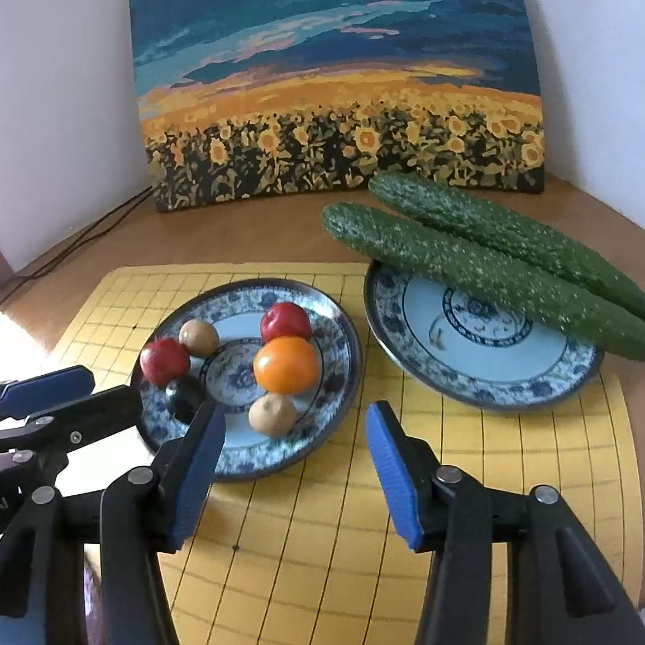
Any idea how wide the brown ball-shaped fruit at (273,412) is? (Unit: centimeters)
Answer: Best guess: 2.4 centimeters.
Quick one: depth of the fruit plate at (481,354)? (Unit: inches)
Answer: Estimated at 7.3 inches.
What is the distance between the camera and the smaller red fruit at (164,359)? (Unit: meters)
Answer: 0.191 meters.
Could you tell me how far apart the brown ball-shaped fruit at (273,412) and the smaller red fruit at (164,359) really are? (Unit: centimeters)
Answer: Roughly 7.5 centimeters in a straight line.
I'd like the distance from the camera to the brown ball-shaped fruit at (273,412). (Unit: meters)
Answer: Depth: 0.165 meters.
